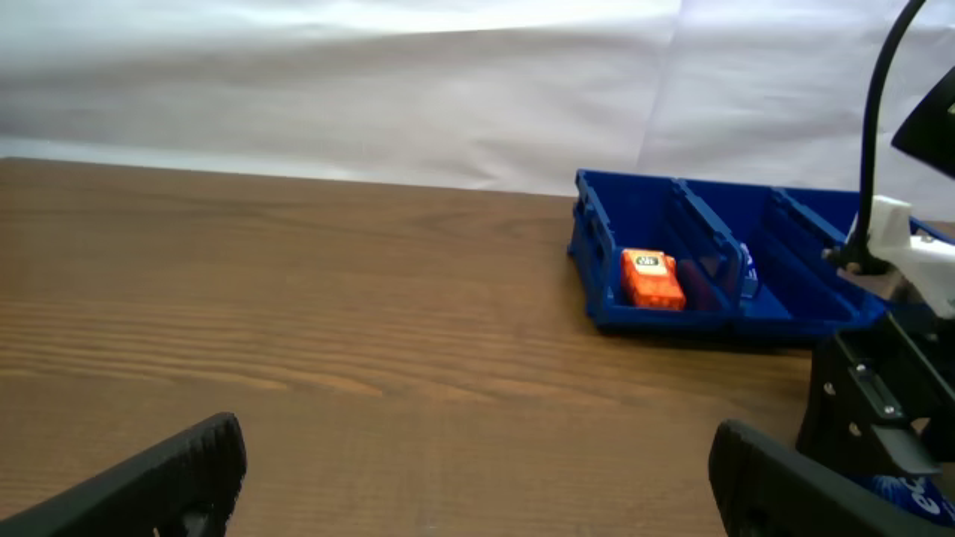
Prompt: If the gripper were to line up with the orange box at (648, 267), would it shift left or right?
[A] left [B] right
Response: B

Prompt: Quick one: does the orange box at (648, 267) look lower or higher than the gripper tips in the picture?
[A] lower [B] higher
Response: B

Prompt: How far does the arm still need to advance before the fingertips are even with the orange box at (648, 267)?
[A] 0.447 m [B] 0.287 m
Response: B

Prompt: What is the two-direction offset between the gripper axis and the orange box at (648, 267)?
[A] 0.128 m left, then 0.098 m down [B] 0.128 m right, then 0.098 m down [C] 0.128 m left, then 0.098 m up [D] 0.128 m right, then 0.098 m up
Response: B

